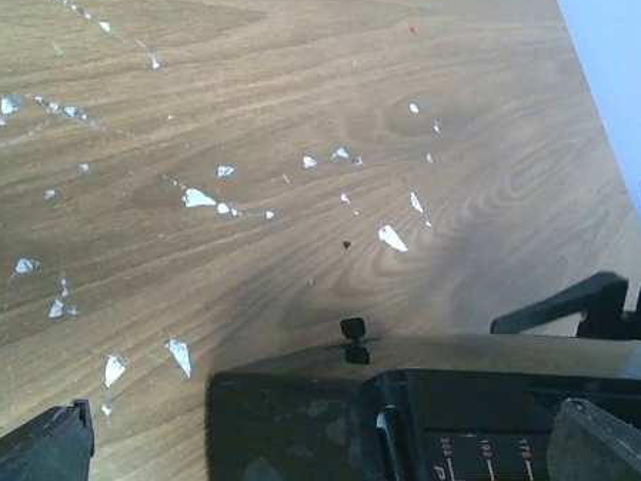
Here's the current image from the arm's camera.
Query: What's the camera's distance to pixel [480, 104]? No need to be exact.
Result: 40 centimeters
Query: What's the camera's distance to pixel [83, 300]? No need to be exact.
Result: 17 centimeters
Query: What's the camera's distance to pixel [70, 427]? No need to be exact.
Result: 9 centimeters
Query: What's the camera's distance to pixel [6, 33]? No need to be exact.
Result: 18 centimeters
